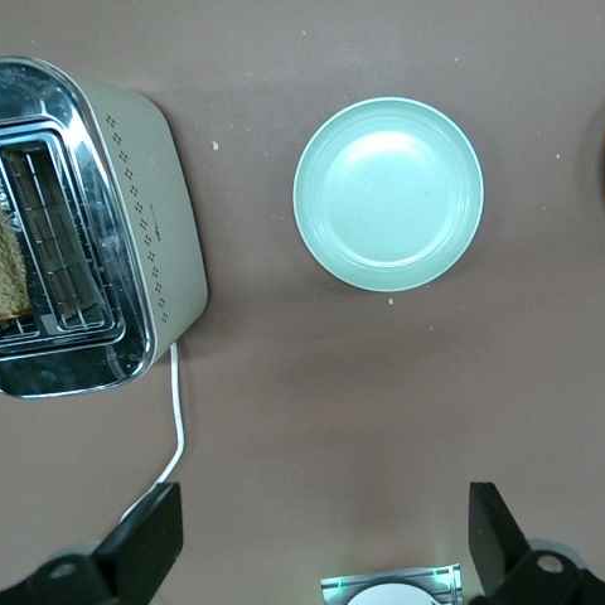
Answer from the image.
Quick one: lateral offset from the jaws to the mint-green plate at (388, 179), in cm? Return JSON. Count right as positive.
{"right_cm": 4.2}

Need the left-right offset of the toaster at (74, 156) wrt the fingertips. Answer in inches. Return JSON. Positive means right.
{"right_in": -7.5}

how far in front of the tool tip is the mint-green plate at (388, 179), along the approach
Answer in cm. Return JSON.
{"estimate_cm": 37.3}

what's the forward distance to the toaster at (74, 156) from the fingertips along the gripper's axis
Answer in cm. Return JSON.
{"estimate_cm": 19.0}

